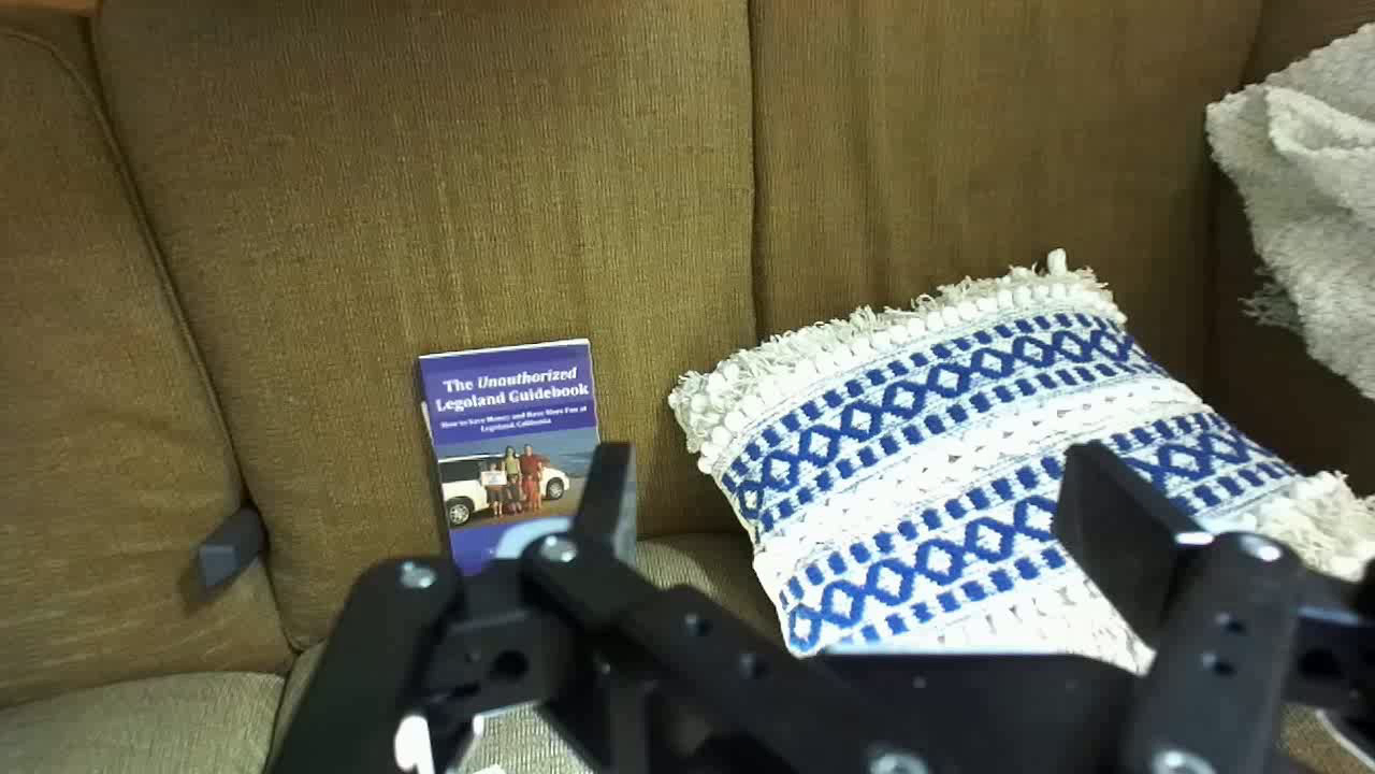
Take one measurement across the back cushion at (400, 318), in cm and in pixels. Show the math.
Real size: about 51.7 cm
Opposite edges: (190, 323), (751, 311)
Apparent size = sqrt((751 - 190)^2 + (323 - 311)^2) = 561 px
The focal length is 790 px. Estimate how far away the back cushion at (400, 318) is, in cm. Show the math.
Depth = focal length * real size / apparent size = 790 * 51.7 / 561 = 72.8 cm
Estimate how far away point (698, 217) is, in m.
0.747
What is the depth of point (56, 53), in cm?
63.0
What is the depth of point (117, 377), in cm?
68.6
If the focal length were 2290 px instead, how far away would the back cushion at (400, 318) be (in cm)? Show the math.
Depth = focal length * real size / apparent size = 2290 * 51.7 / 561 = 211.0 cm
